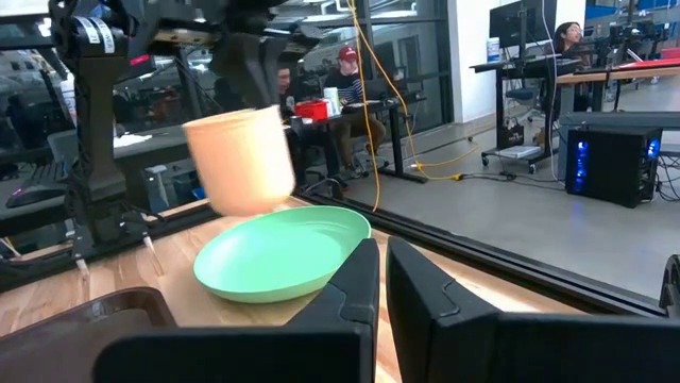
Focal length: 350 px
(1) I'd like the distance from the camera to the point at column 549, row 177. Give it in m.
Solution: Maybe 2.957 metres.
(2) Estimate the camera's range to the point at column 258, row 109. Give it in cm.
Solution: I'd say 34.1 centimetres.
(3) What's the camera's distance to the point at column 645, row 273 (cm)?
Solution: The point at column 645, row 273 sits about 162.7 centimetres away.
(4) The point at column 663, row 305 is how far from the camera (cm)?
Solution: It's roughly 31.1 centimetres from the lens.
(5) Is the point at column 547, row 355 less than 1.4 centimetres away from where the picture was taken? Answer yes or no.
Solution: No
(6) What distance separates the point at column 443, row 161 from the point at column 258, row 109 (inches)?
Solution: Around 143.4 inches.
